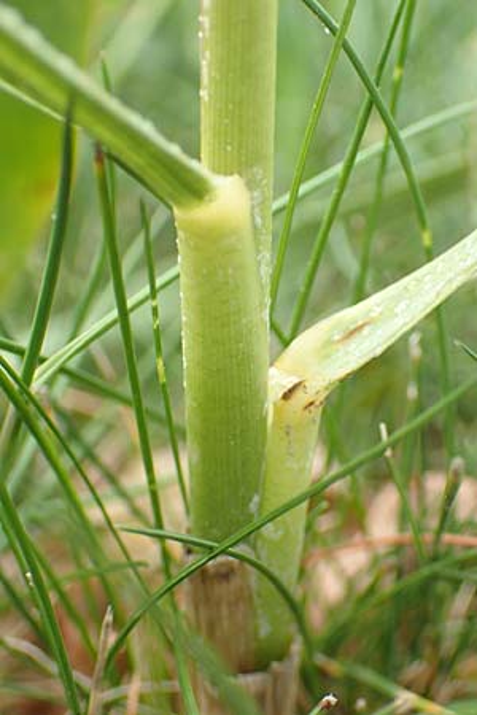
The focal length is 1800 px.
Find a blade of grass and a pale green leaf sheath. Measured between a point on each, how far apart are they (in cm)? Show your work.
Blade of grass: pixel (159, 355), depth ~ 13.3 cm
Pale green leaf sheath: pixel (223, 361), depth ~ 12.3 cm
Gap across the image ~ 0.5 cm
Depth gap = 13.3 - 12.3 = 1.0 cm
Distance = sqrt(gap across the image**2 + depth gap**2) = sqrt(0.5**2 + 1.0**2) = 1.1 cm
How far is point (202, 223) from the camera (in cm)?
11.7
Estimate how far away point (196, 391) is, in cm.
12.5
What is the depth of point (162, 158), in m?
0.11
